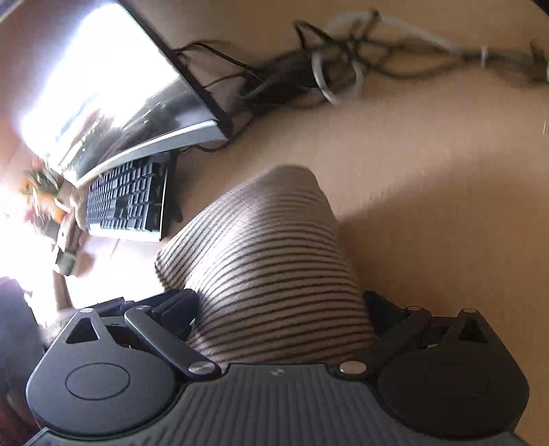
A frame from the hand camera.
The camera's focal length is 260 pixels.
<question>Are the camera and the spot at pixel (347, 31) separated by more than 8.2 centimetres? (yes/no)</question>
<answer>yes</answer>
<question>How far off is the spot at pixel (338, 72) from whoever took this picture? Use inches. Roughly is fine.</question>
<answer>9 inches, roughly.</answer>
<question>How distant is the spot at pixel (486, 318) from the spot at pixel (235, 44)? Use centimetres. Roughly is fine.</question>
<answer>roughly 39 centimetres</answer>
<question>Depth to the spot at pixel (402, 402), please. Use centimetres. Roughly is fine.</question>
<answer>Maybe 4 centimetres.</answer>
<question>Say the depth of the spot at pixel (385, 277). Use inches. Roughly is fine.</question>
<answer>About 7 inches.</answer>
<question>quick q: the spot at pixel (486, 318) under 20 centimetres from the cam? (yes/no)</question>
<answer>yes</answer>
